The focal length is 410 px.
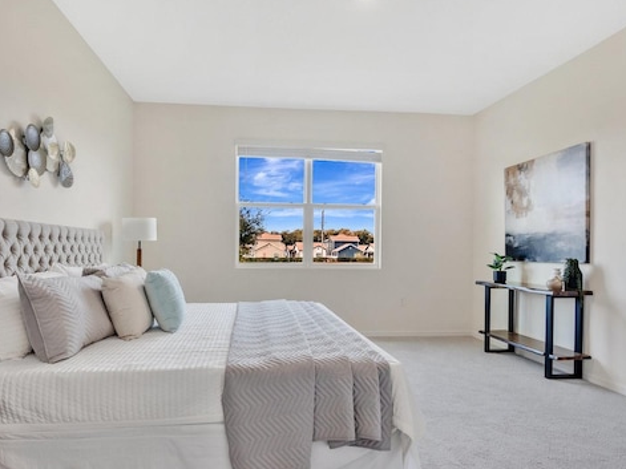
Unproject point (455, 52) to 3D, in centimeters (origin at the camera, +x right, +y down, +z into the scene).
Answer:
(118, -152, 357)

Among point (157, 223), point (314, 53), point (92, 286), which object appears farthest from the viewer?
point (157, 223)

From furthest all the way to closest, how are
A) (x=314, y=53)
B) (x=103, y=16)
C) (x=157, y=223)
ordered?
(x=157, y=223), (x=314, y=53), (x=103, y=16)

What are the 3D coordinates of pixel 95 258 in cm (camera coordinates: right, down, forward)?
(-181, 20, 328)

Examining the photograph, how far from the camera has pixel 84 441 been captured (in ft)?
5.15

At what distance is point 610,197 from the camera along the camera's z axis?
3.34 m

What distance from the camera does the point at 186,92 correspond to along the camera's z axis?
4339 mm

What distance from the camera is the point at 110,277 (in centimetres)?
229

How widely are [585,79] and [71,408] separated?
4.33m

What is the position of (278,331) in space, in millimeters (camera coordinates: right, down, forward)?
(-202, 557, 2299)

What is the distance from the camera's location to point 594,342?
345cm

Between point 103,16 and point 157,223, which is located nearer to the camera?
point 103,16

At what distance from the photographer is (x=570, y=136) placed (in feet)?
12.3

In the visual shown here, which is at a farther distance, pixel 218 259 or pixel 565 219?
pixel 218 259

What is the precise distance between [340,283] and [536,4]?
10.5 feet

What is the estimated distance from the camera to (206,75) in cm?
391

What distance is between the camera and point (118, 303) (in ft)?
7.07

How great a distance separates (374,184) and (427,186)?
0.65 meters

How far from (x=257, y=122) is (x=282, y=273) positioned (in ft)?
5.89

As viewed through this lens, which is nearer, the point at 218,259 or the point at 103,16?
the point at 103,16

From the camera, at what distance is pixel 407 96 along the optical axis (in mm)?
4556

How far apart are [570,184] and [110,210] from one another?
419cm

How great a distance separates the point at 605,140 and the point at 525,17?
3.90 ft
